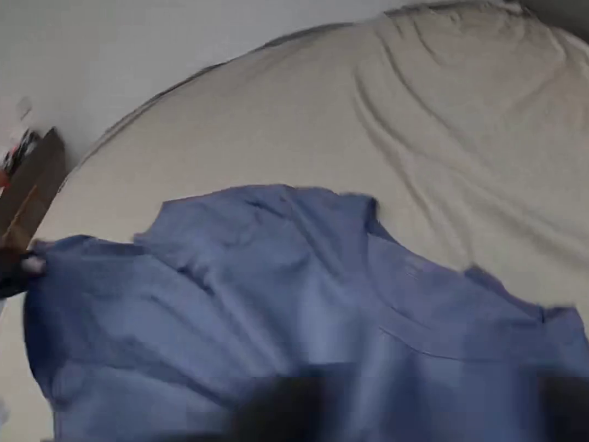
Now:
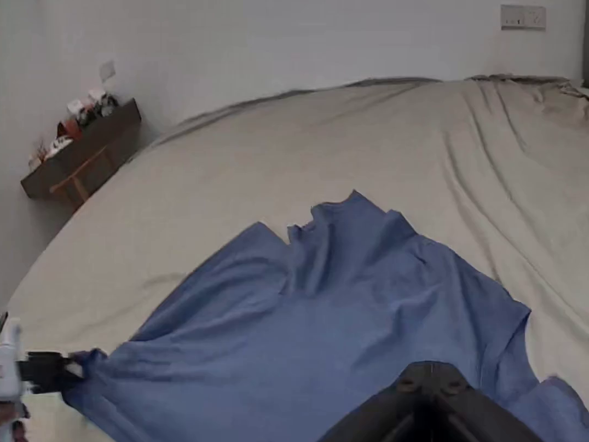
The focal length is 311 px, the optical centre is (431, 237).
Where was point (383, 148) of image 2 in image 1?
[291, 95]
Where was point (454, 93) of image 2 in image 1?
[365, 31]
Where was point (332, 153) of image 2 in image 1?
[241, 113]
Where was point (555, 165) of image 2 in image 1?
[473, 72]
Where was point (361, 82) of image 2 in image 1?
[272, 43]
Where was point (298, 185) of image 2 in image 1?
[208, 153]
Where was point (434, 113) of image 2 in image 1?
[345, 52]
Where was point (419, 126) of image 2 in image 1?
[328, 67]
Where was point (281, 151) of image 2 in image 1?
[193, 127]
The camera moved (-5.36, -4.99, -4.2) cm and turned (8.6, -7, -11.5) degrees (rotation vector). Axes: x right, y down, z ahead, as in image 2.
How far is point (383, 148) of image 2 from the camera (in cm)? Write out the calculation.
Match in image 1: (291, 95)
Lens distortion: too large to triangulate
Depth: about 66.5 cm
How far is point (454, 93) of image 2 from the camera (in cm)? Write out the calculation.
Match in image 1: (365, 31)
Lens distortion: too large to triangulate
Depth: about 96.9 cm
